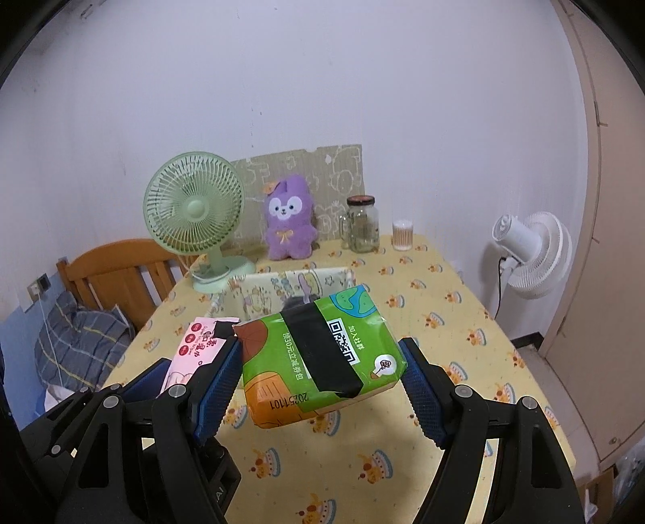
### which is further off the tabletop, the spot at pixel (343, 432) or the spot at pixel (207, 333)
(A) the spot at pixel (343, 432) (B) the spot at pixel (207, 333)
B

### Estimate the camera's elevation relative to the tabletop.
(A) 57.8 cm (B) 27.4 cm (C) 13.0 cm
B

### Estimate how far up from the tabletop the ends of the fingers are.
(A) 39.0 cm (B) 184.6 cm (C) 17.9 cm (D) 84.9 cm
C

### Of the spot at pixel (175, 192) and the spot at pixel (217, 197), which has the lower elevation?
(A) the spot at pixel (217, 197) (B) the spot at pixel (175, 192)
A

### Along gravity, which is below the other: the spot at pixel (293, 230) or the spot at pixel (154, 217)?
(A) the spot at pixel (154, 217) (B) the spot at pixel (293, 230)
B

